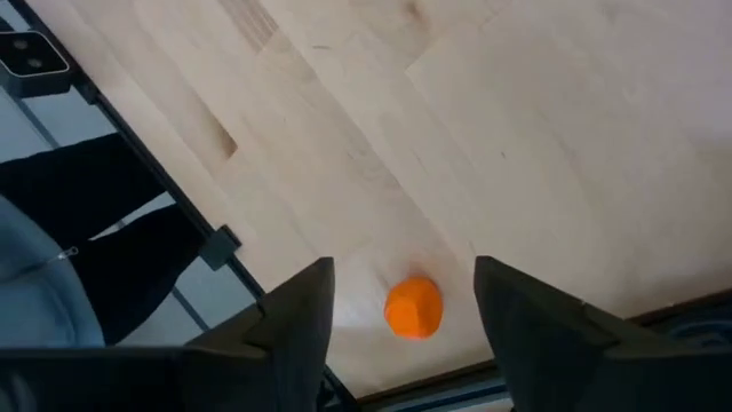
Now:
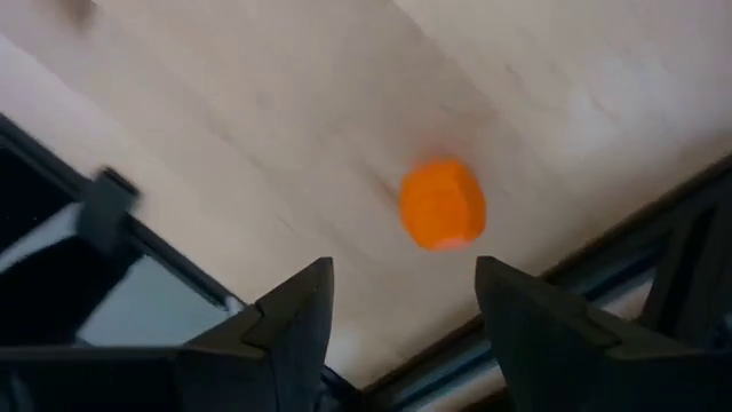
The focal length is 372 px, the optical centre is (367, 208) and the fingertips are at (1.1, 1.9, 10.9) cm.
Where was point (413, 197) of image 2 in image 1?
[393, 305]
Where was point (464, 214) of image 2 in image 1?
[421, 322]
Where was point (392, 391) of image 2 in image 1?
[380, 405]
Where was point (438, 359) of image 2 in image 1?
[414, 394]
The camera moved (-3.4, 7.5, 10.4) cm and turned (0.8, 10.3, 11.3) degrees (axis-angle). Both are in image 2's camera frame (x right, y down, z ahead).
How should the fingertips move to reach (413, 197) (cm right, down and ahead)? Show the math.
Match in image 1: (393, 305)
Lens distortion: small
Corrected for the turn = (393, 305) rotated by (-0.8, -10.3, -11.3) degrees = (345, 310)
Parallax in y = 310 - 197 = 113 px
Pixels from centre = 310 - 208 = 102 px
Depth = (focal length * move down - pixels from centre * move ahead) / parallax = (372 * 7.5 - 102 * 10.4) / 113 = (2790 - 1060.8) / 113 = 1729.2 / 113 = 15.3 cm
Right of the camera = (x - centre x) * depth / focal length = (413 - 367) * 15.3 / 372 = 1.9 cm
Down from the camera = (y - centre y) * depth / focal length = (197 - 208) * 15.3 / 372 = -0.5 cm
Offset = (right, down, depth) - fingertips = (1.9, -0.5, 15.3) - (1.1, 1.9, 10.9) = (0.8, -2.4, 4.4) cm
Between the fingers? no
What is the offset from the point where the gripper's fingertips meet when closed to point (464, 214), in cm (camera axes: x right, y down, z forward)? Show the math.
Match in image 1: (421, 322)
Lens distortion: small
Corrected for the turn = (421, 322) rotated by (-0.8, -10.3, -11.3) degrees = (376, 320)
Parallax in y = 320 - 214 = 106 px
Pixels from centre = 320 - 208 = 112 px
Depth = (focal length * move down - pixels from centre * move ahead) / parallax = (372 * 7.5 - 112 * 10.4) / 106 = (2790 - 1164.8) / 106 = 1625.2 / 106 = 15.3 cm
Right of the camera = (x - centre x) * depth / focal length = (464 - 367) * 15.3 / 372 = 4.0 cm
Down from the camera = (y - centre y) * depth / focal length = (214 - 208) * 15.3 / 372 = 0.2 cm
Offset = (right, down, depth) - fingertips = (4.0, 0.2, 15.3) - (1.1, 1.9, 10.9) = (2.9, -1.7, 4.4) cm
Between the fingers? no
